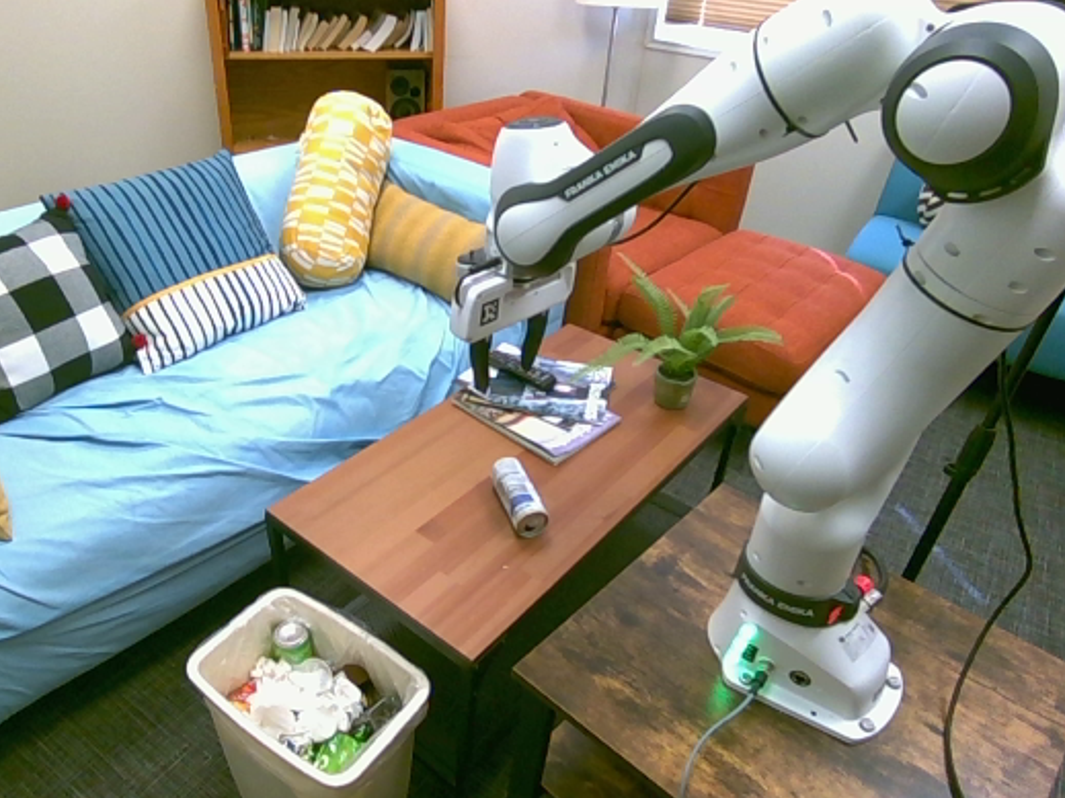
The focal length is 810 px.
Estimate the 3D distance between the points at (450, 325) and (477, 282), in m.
0.064
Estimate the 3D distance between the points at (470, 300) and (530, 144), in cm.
18.8
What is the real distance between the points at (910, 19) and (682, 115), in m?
0.175
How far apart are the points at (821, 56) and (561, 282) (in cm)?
46.7
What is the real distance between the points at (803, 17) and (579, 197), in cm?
23.2
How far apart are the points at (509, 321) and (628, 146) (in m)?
0.331
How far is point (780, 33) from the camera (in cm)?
66.2
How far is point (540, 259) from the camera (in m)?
0.836
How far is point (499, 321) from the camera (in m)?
1.024
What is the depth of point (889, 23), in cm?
61.2
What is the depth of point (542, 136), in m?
0.893
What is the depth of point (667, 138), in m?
0.719
